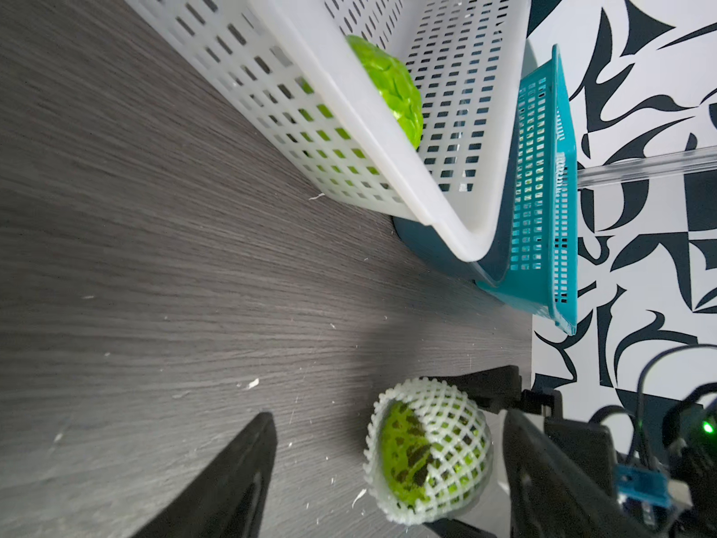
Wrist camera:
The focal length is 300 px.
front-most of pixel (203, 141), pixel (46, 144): Pixel (46, 144).
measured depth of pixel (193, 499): 6.6 cm.
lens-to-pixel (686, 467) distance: 14.9 cm.
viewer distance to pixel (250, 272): 16.9 cm.
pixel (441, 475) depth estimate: 17.8 cm.
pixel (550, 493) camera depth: 6.8 cm.
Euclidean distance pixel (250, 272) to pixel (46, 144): 8.6 cm.
